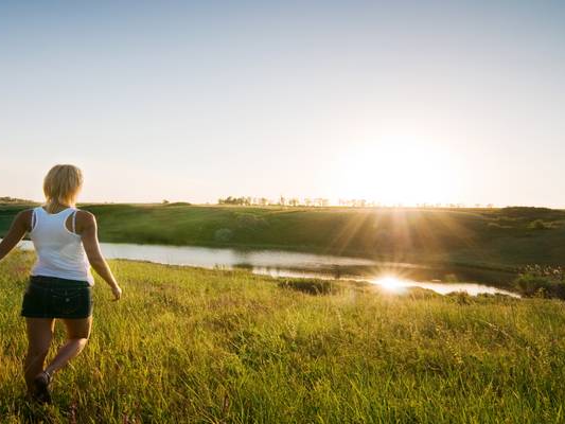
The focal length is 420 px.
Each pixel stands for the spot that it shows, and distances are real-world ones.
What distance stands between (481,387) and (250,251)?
51.0 m

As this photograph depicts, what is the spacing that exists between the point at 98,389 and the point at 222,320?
3392 millimetres

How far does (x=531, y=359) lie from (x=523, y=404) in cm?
171

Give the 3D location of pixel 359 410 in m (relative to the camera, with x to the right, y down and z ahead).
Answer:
(0.56, 1.50, 3.26)

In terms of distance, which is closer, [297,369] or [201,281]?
[297,369]

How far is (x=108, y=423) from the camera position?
9.65 ft

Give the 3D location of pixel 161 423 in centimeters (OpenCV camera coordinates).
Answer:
(-91, 158, 301)

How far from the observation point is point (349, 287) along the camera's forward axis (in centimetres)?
2051

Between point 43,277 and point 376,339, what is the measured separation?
4.11m

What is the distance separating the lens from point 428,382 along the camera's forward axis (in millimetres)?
4200

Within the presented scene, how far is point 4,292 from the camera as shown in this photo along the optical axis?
756cm

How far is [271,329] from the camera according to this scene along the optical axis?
19.8 feet

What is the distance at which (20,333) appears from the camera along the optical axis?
4960 millimetres

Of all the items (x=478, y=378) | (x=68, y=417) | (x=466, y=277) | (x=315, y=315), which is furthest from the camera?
(x=466, y=277)

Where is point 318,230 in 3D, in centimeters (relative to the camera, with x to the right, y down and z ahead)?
(545, 302, 6877)

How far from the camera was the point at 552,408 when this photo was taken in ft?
12.2

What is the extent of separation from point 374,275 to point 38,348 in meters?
35.7

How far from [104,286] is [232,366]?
6.73 meters

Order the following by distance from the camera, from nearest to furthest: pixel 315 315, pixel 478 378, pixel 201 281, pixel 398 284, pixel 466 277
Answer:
pixel 478 378, pixel 315 315, pixel 201 281, pixel 398 284, pixel 466 277

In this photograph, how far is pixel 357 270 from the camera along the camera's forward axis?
39.7 metres

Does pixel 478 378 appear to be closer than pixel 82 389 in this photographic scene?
No

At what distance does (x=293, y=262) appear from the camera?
44.2 metres

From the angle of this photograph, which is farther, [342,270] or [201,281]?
[342,270]
